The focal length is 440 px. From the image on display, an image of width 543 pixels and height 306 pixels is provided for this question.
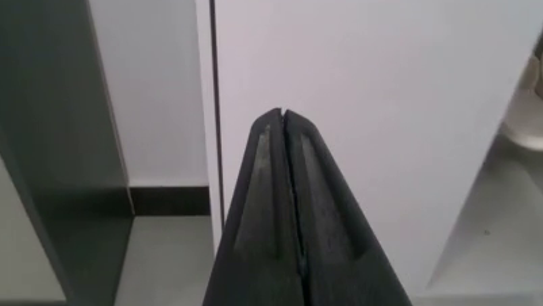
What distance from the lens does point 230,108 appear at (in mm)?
363

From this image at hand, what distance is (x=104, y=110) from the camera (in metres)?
0.63

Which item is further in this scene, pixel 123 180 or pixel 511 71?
pixel 123 180

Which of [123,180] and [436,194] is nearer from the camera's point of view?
[436,194]

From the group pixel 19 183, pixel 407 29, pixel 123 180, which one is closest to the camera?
pixel 407 29

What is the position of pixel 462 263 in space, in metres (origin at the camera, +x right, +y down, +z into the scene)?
(0.253, 0.146, 0.619)

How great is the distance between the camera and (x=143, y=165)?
751 millimetres

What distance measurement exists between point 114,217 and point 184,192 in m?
0.14

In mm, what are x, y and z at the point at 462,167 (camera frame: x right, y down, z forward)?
(175, 13, 426)

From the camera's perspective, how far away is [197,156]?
750 millimetres

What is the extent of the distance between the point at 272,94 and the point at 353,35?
0.07m

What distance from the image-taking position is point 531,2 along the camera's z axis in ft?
1.05

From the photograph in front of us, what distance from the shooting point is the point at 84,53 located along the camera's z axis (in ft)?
1.82

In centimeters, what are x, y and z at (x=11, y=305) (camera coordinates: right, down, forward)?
(-32.1, 18.7, 54.1)

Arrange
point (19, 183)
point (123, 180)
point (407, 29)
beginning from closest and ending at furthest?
point (407, 29), point (19, 183), point (123, 180)

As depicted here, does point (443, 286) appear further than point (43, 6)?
Yes

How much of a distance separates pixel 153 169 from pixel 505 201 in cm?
55.5

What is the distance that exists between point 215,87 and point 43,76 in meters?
0.21

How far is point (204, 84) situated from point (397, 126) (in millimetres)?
167

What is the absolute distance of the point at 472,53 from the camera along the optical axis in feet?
1.14

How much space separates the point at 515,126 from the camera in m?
0.47

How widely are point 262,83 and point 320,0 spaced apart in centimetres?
7.6

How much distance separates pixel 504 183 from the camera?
2.364ft
